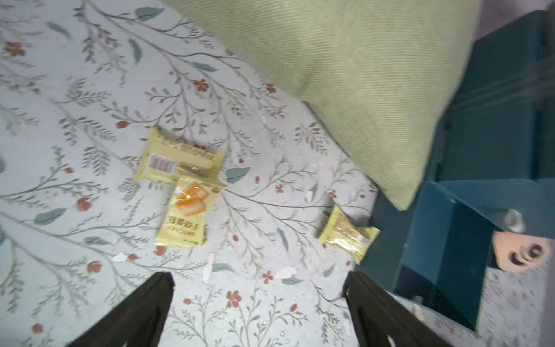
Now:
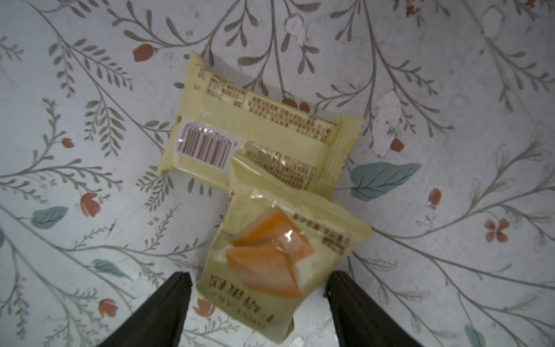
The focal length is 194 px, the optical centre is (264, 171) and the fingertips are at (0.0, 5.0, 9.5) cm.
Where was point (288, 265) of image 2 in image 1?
[200, 201]
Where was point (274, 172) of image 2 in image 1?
[192, 172]
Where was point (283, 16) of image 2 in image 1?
[191, 112]
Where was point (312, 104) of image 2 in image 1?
[206, 146]
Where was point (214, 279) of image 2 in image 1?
[170, 218]
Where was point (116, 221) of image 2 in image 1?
[103, 211]
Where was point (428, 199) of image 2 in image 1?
[255, 180]
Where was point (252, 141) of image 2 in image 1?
[182, 161]
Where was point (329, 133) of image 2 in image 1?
[213, 156]
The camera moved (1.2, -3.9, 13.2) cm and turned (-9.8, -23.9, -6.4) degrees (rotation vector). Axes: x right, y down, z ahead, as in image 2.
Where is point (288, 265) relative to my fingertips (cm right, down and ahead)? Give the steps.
In image 1: (200, 201)
Lens distortion: small
Without the rotation = (200, 201) rotated by (9.8, 23.9, 6.4) degrees = (282, 164)
Disparity in y = 164 - 265 = -101 px
Pixels from centre = 164 - 171 = -7 px
Depth = (focal length * move down - pixels from centre * move ahead) / disparity = (194 * (-3.9) - (-7) * 13.2) / (-101) = (-756.6 - (-92.4)) / (-101) = -664.2 / (-101) = 6.6 cm
Right of the camera: about 0.8 cm
Down from the camera: about 3.0 cm
From the fingertips = (right, down, depth) - fingertips = (0.8, 3.0, 6.6) - (0.0, 5.0, 9.5) = (0.8, -2.0, -2.9) cm
If I closed now, would that point be between the fingertips? no
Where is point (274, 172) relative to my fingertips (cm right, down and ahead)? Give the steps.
In image 1: (192, 172)
Lens distortion: small, but non-square pixels can throw off triangulation
Estimated depth: about 8.1 cm
Right of the camera = (x - centre x) * depth / focal length = (274 - 264) * 8.1 / 194 = 0.4 cm
Down from the camera = (y - centre y) * depth / focal length = (172 - 171) * 8.1 / 194 = 0.0 cm
From the fingertips = (right, down, depth) - fingertips = (0.4, 0.0, 8.1) - (0.0, 5.0, 9.5) = (0.4, -5.0, -1.4) cm
If I closed now, would that point be between the fingertips? no
